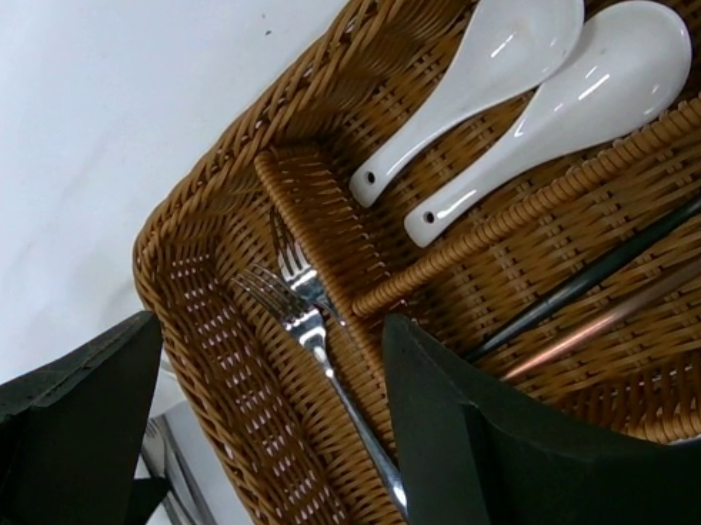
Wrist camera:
- Suppose the picture were reflected as in a mirror. Where would the gripper sit relative to the spoon near (521, 36), right or left?
- Right
- Would cropping away the left half of this picture keep the spoon near (521, 36) in view?
- Yes
